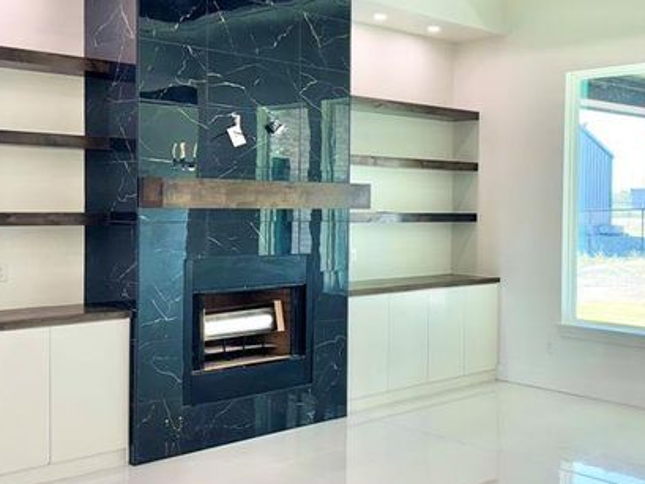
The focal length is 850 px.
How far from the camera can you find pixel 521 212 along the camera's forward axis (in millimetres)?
6716

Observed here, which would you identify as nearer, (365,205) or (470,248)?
(365,205)

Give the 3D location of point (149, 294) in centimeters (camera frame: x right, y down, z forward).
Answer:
(-95, 29, 483)

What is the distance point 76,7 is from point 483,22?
311cm

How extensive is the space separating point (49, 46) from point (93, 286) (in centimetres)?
140

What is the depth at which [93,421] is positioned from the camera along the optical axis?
4.70 m

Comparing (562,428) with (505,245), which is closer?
(562,428)

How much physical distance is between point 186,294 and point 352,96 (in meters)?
1.98

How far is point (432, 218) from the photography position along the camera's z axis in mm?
6785

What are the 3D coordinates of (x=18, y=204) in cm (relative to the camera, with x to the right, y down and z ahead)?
(-168, -21, 491)

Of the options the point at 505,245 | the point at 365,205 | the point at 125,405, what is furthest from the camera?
the point at 505,245

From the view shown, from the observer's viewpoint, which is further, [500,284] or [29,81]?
[500,284]

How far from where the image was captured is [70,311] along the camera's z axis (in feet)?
15.7

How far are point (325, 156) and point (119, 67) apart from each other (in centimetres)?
145

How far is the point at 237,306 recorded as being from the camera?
211 inches

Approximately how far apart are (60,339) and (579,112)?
13.4 ft

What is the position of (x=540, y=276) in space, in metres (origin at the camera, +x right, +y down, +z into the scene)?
(1.72, 0.27, 6.58)

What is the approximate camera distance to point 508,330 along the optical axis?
22.4 ft

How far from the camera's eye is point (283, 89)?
5363 millimetres

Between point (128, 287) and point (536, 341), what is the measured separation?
333 cm

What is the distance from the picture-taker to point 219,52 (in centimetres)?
504

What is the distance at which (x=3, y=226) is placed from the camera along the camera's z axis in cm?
478

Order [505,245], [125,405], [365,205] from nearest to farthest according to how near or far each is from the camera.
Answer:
[125,405]
[365,205]
[505,245]
